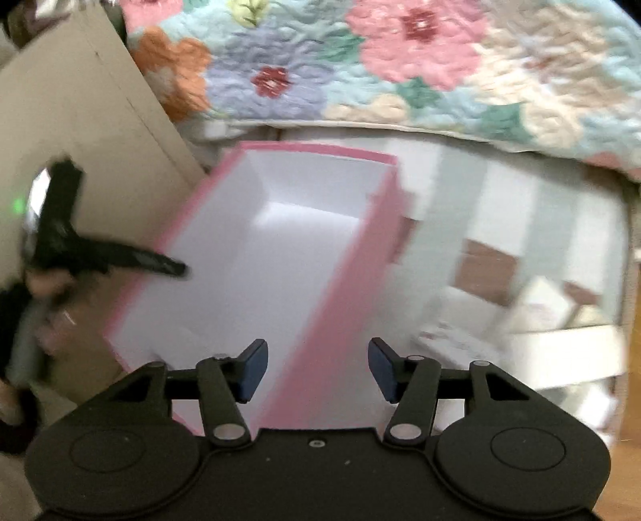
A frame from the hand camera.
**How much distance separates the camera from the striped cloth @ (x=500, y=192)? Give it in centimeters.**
31.1 cm

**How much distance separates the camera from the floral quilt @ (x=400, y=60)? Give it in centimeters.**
26.5 cm

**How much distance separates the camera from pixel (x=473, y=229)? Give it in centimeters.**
32.0 cm

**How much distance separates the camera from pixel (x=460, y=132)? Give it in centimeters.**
28.8 cm

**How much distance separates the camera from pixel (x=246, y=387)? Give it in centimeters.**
9.9 cm

